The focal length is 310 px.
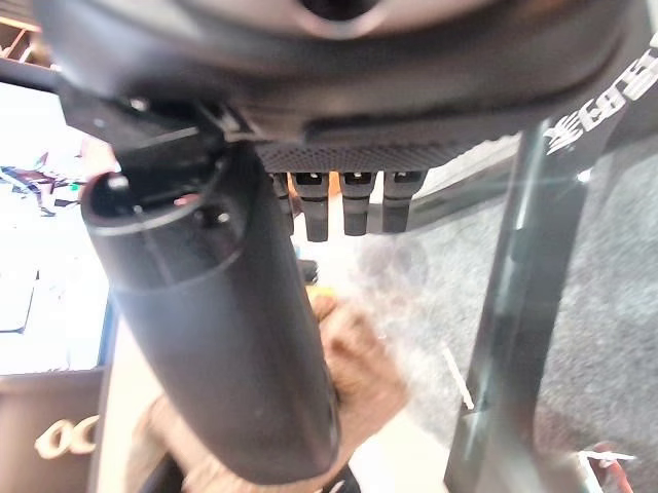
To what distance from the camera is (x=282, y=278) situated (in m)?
0.072

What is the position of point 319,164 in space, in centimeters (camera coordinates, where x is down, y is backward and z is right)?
(-2.3, -7.8, -0.2)

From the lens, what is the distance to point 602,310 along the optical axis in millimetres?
522

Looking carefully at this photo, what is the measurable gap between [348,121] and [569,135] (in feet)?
1.025

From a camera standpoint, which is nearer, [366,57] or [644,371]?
[366,57]

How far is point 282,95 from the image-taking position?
51 mm

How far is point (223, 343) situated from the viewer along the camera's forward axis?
0.223 ft

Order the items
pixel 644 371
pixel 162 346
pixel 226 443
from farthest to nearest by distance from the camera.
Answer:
pixel 644 371 → pixel 226 443 → pixel 162 346

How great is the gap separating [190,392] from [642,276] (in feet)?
2.168

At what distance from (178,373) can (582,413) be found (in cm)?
71.3

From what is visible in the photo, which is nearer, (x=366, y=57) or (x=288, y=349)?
(x=366, y=57)

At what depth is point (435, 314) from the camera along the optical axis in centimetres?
80.5

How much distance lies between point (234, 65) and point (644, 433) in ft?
2.310

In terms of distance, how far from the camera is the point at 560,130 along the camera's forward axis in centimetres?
27.8

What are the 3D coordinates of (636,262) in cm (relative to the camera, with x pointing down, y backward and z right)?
(0.9, -48.7, 48.8)

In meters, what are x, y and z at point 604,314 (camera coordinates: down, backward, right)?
(0.098, -0.521, 0.464)

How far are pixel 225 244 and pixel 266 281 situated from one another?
1.4 cm

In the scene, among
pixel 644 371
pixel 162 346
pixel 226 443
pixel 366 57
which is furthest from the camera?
pixel 644 371

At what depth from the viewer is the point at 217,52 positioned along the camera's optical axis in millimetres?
46

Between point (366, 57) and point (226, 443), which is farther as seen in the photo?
point (226, 443)

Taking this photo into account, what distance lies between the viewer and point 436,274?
0.818m

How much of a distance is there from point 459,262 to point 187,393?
30.53 inches

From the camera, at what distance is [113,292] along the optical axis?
0.060m
